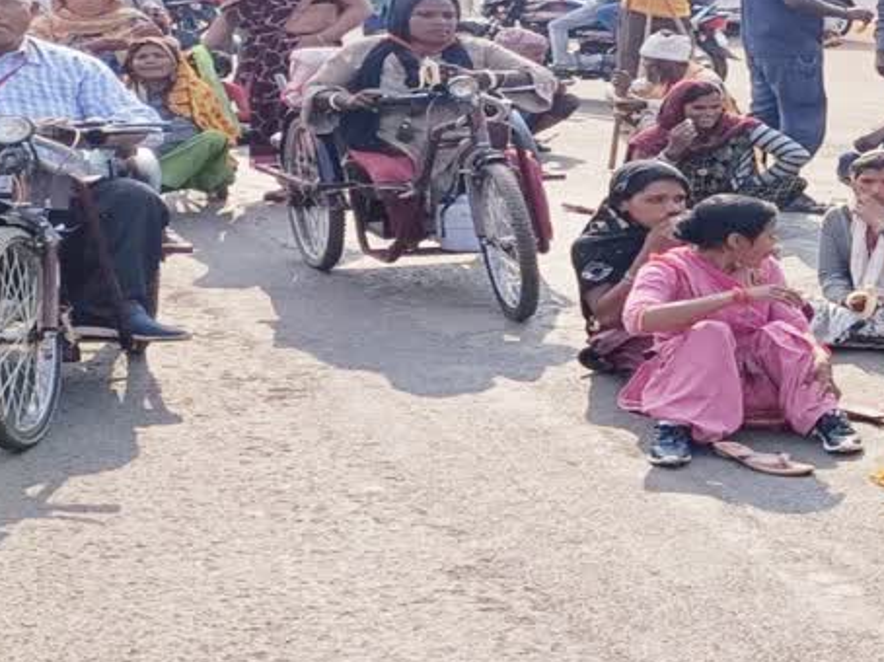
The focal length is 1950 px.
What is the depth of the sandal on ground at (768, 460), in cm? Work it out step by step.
Endpoints: (712, 449), (813, 472)
Actual size ≈ 29.4 cm
Size in pixels = √((813 - 712)² + (472 - 449)²) = 104 px
Distance from the camera = focal length × actual size / size in pixels = 1950 × 29.4 / 104 = 551.2 cm
